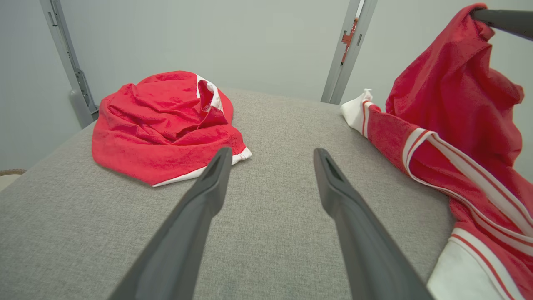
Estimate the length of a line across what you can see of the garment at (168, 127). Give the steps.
True span ~ 20.6 cm
Opposite edges: (93, 154), (232, 106)
Apparent span = sqrt((232 - 93)**2 + (154 - 106)**2) = 147 px
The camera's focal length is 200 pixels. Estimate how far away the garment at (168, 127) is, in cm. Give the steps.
Depth = focal length * true span / apparent span = 200 * 20.6 / 147 = 28.0 cm
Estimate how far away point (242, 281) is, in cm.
16.4
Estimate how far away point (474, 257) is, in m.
0.181
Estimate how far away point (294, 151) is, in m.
0.290
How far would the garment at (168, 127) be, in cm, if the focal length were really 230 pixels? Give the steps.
Depth = focal length * true span / apparent span = 230 * 20.6 / 147 = 32.2 cm
